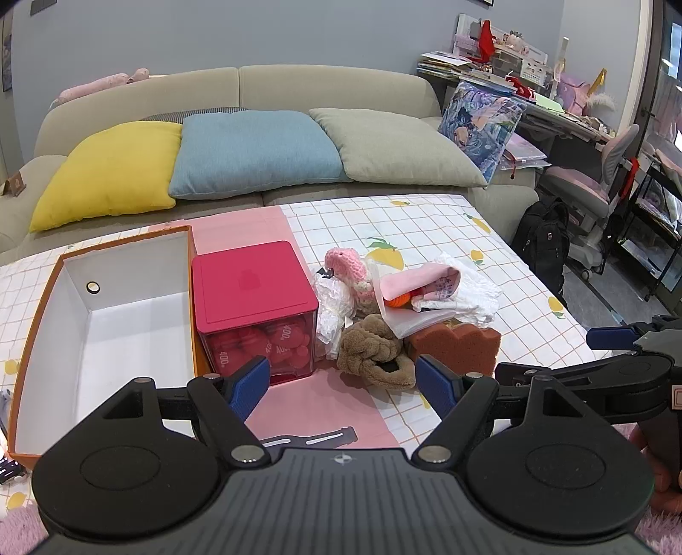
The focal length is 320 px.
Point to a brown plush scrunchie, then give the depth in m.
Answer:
(375,352), 0.330 m

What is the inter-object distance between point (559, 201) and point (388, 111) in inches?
33.97

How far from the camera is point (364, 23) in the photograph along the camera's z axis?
3.825 ft

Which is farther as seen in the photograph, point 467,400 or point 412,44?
point 412,44

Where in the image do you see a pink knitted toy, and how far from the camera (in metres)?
(348, 267), 0.401 metres

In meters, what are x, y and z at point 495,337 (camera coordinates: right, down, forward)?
(0.188, 0.064, 0.355)

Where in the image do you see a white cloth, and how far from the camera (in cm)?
(469,290), 42.1 cm

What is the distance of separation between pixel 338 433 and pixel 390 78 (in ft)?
4.97

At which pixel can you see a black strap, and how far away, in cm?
(307, 439), 31.0 cm

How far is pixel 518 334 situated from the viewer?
1.485 ft

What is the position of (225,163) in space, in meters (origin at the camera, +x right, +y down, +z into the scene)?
(-0.257, -0.269, 0.636)

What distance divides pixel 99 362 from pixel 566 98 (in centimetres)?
247.4

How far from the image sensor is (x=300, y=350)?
340 millimetres

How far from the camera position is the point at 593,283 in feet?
4.25

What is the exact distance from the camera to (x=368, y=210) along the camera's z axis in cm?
69.0

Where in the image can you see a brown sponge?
(456, 344)

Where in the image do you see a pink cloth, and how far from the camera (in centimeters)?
[406,281], 39.2 centimeters

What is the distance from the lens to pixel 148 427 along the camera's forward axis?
0.203 feet

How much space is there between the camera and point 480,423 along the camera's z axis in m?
0.07

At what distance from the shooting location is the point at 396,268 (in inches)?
21.55

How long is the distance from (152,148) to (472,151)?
3.180 ft

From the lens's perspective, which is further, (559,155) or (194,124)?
(559,155)

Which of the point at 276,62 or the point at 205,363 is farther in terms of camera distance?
the point at 276,62
